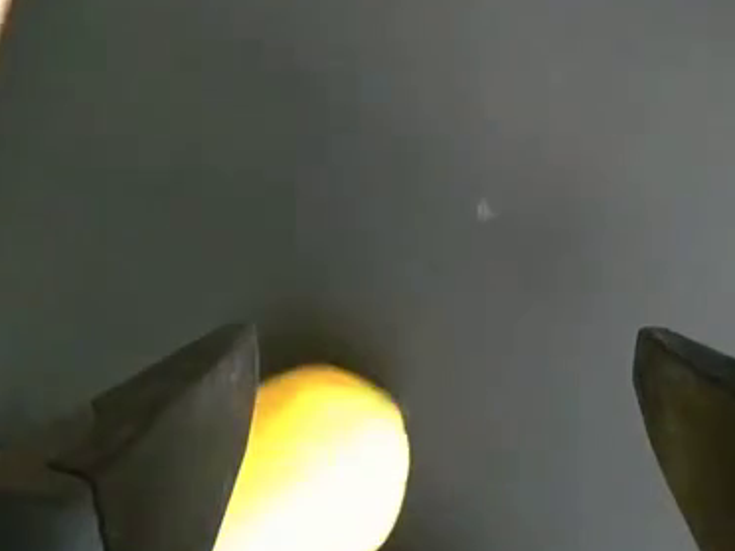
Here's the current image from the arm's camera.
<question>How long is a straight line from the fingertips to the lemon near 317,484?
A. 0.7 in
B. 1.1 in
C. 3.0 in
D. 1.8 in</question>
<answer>C</answer>
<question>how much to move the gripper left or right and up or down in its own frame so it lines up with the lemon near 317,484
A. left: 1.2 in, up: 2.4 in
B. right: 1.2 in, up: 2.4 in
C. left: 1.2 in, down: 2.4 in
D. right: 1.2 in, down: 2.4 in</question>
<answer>C</answer>
